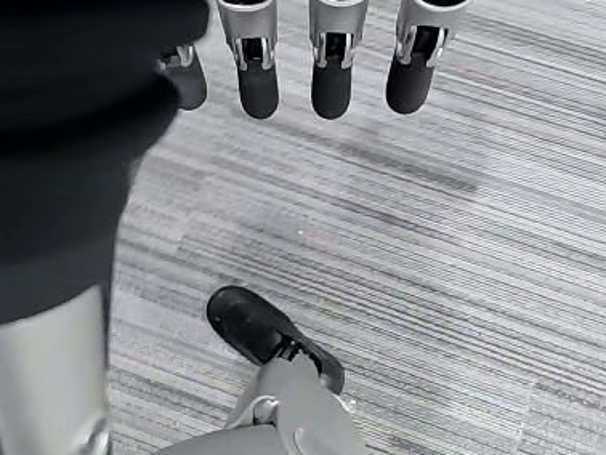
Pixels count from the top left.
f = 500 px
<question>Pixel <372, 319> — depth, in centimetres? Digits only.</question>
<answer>61.4</answer>
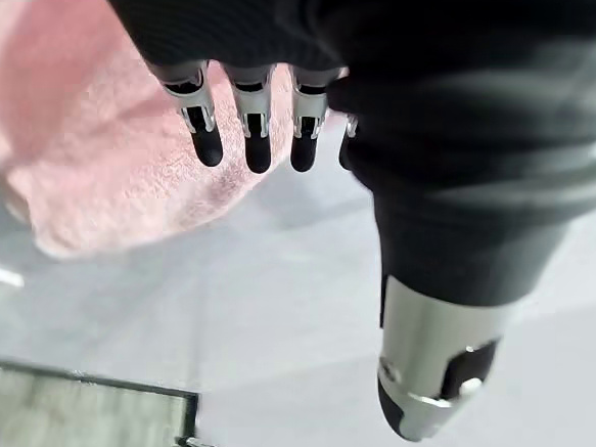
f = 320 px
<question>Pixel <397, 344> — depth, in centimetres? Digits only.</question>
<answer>12.2</answer>
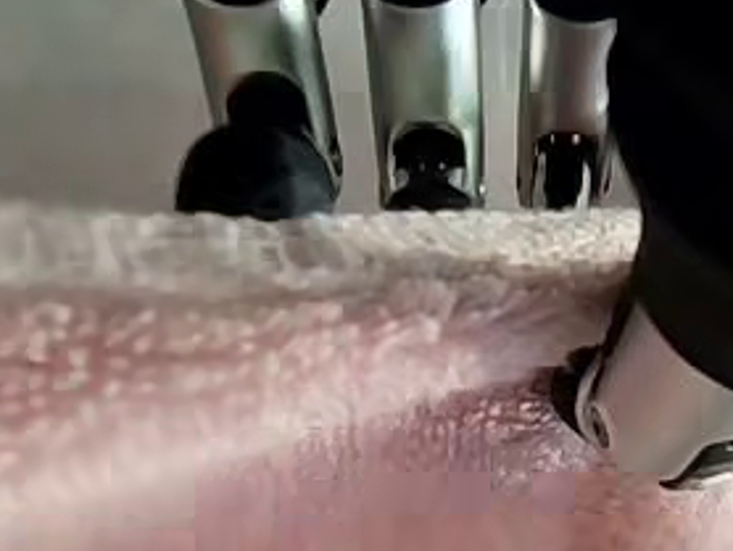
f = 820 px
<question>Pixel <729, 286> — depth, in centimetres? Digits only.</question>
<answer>6.9</answer>
